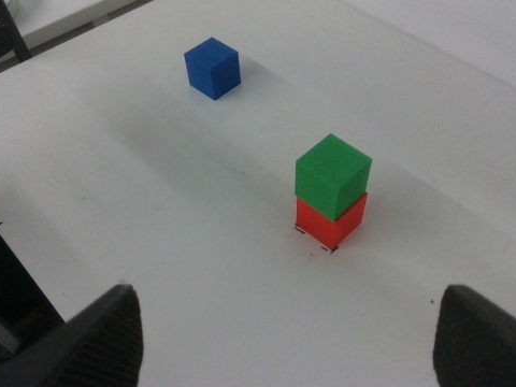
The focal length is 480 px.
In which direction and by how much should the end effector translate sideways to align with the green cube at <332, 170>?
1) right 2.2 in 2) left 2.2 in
1)
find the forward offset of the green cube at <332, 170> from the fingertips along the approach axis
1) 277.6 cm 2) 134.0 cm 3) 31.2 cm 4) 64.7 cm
3)
